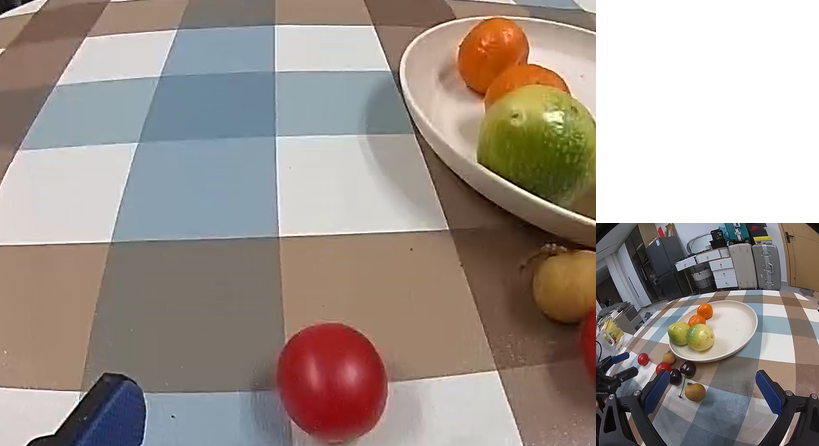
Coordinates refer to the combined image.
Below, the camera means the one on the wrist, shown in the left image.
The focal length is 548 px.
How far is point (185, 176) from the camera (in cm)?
22.1
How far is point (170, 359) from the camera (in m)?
0.158
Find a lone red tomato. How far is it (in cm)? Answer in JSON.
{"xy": [331, 382], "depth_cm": 13.1}
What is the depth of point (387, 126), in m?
0.260
